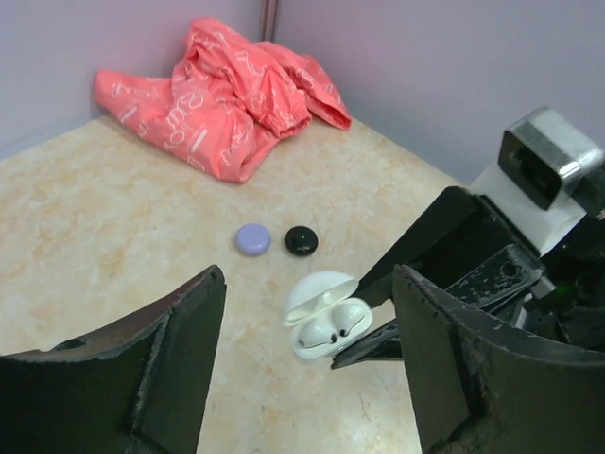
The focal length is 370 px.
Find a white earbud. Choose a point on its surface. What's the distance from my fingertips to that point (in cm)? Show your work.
Where the fingertips would meet: at (309, 275), depth ≈ 14.9 cm
White earbud: at (347, 316), depth ≈ 19.5 cm
Forward = object depth - fingertip depth = 19.5 - 14.9 = 4.6 cm
Right of the fingertips ≈ 2.0 cm
Down from the fingertips ≈ 2.8 cm
Total distance = sqrt(forward^2 + right^2 + down^2) = sqrt(4.6^2 + 2.0^2 + 2.8^2) = 5.7 cm
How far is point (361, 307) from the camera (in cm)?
20.1
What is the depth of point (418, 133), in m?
0.771
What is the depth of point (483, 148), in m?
0.708
